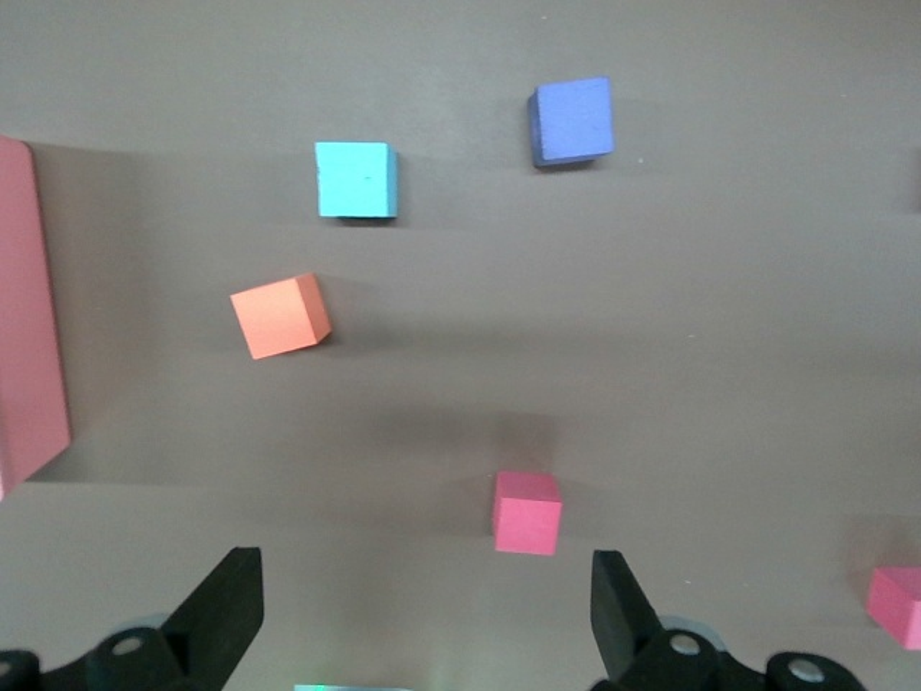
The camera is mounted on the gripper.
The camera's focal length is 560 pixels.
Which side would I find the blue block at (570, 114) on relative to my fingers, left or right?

My answer: right.

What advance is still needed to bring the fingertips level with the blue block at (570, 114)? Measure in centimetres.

About 30.5 centimetres.

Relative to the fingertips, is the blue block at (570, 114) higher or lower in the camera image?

In the camera image, the blue block at (570, 114) appears higher than the fingertips.

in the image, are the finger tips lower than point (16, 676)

No.

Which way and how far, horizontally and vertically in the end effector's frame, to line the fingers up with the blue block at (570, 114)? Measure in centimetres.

It's 9.5 centimetres right and 22.8 centimetres up in the gripper's frame.

